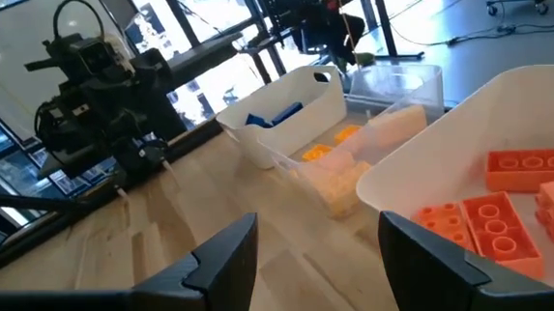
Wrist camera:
What's the remaining forward stroke to the red block near column 519, row 169? Answer in millimetres. Tell me briefly.
Answer:
About 146 mm.
What lateral offset do the fingertips have to make up to be aligned with the red block near column 519, row 169? Answer in millimetres. Tell me briefly.
Answer:
Should be 179 mm to the right.
